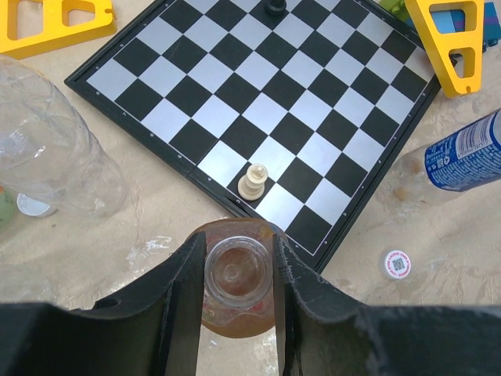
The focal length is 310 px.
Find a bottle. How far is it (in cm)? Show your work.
Position in the image: (434, 174)
Edge pixels: (434, 143), (459, 195)
Span in pixels = √((459 - 434)² + (195 - 143)²) = 58 px
Actual span ≈ 5.4 cm
Distance = focal length × actual span / span in pixels = 310 × 5.4 / 58 = 28.9 cm
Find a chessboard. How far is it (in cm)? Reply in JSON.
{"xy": [315, 92], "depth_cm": 33.2}
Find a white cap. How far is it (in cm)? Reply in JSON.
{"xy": [30, 207], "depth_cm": 27.7}
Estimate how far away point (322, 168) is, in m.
0.313
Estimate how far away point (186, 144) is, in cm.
30.2
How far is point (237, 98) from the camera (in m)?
0.320
